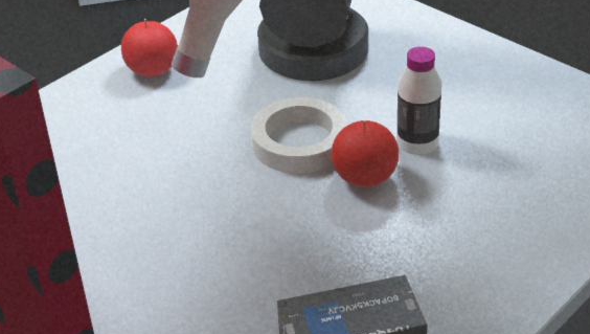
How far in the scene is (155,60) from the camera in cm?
134.1

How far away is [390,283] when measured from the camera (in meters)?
0.97

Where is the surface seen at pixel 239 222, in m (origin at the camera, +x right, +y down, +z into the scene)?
(-0.058, 0.058, 1.167)

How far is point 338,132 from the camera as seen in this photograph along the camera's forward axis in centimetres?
123.9

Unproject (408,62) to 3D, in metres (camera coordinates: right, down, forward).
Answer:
(0.120, -0.111, 1.185)

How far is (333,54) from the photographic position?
134.0cm

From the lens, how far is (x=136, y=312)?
1.07 m

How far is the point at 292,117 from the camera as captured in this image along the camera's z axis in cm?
129.0

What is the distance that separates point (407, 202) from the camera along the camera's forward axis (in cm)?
118.0

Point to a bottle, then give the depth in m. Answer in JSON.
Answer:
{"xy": [418, 103], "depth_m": 1.197}

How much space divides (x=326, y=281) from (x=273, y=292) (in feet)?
0.18

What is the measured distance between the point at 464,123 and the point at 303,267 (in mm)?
295

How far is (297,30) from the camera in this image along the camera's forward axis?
1326mm

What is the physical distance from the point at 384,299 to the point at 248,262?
204 mm

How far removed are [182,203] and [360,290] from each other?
29.3 cm
